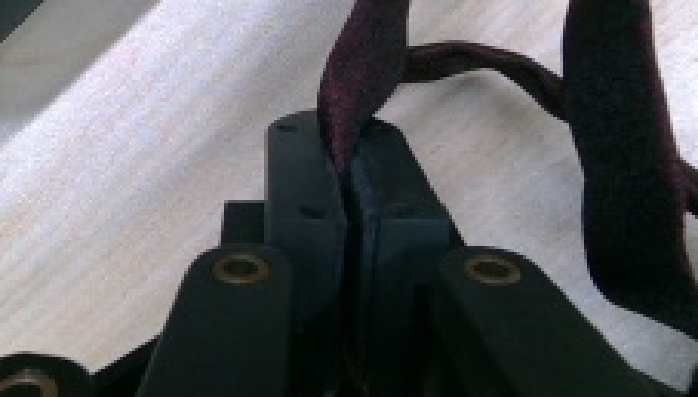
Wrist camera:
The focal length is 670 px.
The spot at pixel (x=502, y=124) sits 110 millimetres from the camera.
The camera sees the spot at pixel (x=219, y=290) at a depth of 72 millimetres.
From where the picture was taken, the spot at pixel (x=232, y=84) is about 110 millimetres away.
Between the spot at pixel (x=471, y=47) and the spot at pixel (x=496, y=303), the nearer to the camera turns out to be the spot at pixel (x=496, y=303).
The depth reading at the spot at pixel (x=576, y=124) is 105 millimetres.
